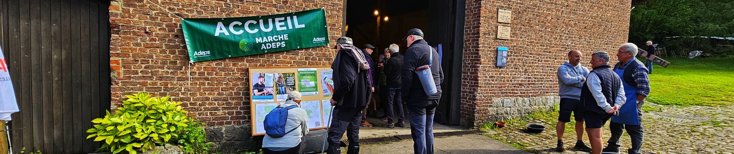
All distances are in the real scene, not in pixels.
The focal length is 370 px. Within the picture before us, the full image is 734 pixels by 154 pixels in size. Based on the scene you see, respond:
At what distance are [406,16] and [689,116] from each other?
759cm

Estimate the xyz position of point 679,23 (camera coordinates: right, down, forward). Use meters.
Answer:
(25.05, -4.29, 29.53)

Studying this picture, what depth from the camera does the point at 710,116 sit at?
26.1 ft

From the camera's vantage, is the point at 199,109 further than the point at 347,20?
No

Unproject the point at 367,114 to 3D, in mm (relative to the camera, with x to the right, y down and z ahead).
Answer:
(22, 855, 8289)

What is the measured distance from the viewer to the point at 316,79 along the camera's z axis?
16.9 ft

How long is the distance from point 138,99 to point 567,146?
228 inches

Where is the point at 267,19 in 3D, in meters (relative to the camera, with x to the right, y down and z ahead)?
(-1.31, -0.77, 4.87)

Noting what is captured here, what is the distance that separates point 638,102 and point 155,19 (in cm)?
582

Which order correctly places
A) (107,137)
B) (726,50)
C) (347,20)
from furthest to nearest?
(726,50), (347,20), (107,137)

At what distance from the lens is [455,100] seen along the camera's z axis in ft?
23.5

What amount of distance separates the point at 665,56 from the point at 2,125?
3745cm

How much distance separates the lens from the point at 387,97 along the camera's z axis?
6.81 meters

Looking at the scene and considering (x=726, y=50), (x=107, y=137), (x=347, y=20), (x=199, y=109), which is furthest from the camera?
(x=726, y=50)

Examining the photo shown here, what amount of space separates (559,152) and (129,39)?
5741mm

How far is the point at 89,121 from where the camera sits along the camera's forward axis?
4.46 m

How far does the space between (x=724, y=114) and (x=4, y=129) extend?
40.7ft

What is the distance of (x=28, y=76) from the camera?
161 inches

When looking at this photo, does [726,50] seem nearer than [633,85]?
No

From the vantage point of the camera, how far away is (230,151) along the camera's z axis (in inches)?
193

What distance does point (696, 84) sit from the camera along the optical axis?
43.3 feet

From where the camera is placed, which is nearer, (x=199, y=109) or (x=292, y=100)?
(x=292, y=100)

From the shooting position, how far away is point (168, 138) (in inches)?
160
